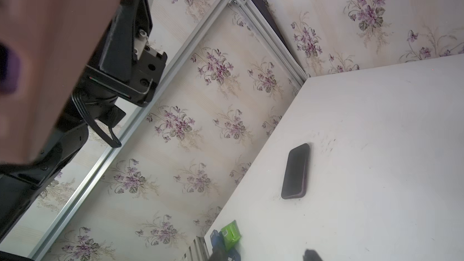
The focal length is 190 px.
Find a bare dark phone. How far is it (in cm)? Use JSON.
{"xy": [293, 188], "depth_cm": 47.3}
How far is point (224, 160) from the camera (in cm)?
73.1
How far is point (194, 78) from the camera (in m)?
0.626
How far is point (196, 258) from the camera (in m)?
0.645
